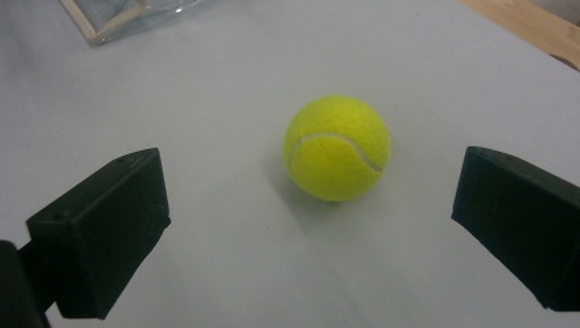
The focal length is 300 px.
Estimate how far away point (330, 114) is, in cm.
16.6
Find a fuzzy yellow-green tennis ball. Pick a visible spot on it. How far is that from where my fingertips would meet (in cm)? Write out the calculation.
Where the fingertips would meet: at (313, 181), depth ~ 11.2 cm
Fuzzy yellow-green tennis ball: at (337, 142), depth ~ 16.1 cm
Forward = object depth - fingertip depth = 16.1 - 11.2 = 4.9 cm
Right of the fingertips ~ 1.7 cm
Down from the fingertips ~ -1.8 cm
Total distance = sqrt(forward**2 + right**2 + down**2) = sqrt(4.9**2 + 1.7**2 + (-1.8)**2) = 5.5 cm
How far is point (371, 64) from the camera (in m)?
0.277
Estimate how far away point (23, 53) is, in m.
0.292
